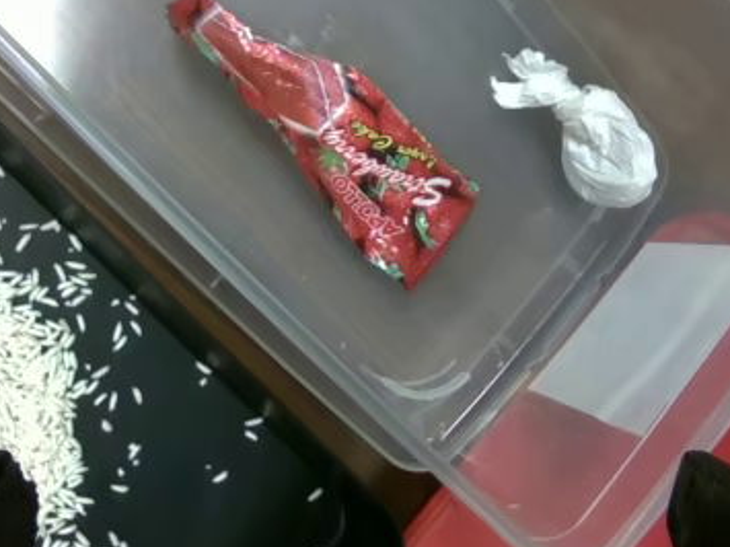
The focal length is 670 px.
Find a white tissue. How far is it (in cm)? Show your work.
Pixel: (609, 163)
Edge pixels: (518, 55), (645, 198)
Apparent size = √((645 - 518)² + (198 - 55)²) = 191 px
Actual size ≈ 7.9 cm
Depth = focal length × actual size / apparent size = 670 × 7.9 / 191 = 27.7 cm
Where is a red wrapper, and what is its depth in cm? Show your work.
Pixel: (399, 196)
Edge pixels: (288, 148), (361, 75)
Apparent size = √((361 - 288)² + (148 - 75)²) = 103 px
Actual size ≈ 4.0 cm
Depth = focal length × actual size / apparent size = 670 × 4.0 / 103 = 26.0 cm
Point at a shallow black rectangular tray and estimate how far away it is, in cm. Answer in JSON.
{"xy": [239, 539], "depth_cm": 24.9}
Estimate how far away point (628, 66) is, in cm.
28.1
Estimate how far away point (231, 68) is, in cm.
23.5
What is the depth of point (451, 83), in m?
0.280
